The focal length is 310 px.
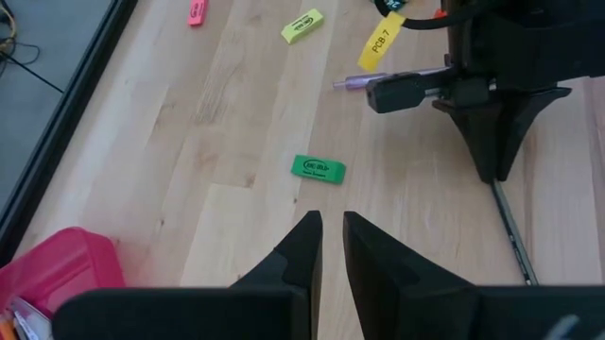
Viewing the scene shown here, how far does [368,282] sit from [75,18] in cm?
252.8

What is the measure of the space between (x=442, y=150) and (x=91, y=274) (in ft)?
1.173

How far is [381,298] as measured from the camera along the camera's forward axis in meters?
0.068

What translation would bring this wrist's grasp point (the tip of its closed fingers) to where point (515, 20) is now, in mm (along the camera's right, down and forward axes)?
(106, -103, 57)

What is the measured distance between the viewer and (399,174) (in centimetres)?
27.2

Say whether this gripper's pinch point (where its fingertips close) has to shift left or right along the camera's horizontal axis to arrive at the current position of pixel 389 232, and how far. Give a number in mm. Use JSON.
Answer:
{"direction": "right", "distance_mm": 61}

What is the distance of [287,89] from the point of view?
0.330 meters

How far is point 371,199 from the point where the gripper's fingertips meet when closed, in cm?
16.7

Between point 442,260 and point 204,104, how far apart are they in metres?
0.287

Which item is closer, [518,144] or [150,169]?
[518,144]

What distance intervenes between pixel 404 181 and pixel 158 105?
0.290 m

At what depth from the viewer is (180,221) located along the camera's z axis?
0.989ft

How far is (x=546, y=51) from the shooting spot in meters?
0.158

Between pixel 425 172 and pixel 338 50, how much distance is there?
16.4 centimetres

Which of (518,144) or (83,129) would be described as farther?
(83,129)

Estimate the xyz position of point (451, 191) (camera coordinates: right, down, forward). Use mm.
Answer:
(124, 16, 257)

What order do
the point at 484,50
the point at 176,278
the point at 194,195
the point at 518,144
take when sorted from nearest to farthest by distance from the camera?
the point at 484,50, the point at 518,144, the point at 176,278, the point at 194,195

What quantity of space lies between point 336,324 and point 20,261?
0.961 feet

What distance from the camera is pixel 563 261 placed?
223mm

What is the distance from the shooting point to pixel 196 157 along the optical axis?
324mm

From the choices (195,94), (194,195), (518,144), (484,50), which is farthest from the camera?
(195,94)

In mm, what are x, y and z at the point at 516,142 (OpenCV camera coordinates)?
(158, -23, 226)

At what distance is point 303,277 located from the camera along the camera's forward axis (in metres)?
0.063

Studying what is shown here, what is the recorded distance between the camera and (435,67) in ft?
0.991

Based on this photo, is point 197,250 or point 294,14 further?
point 294,14

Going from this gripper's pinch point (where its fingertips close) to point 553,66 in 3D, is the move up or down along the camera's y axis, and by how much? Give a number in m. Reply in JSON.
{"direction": "up", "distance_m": 0.076}

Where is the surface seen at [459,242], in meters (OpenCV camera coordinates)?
(0.123, 0.055, 0.242)
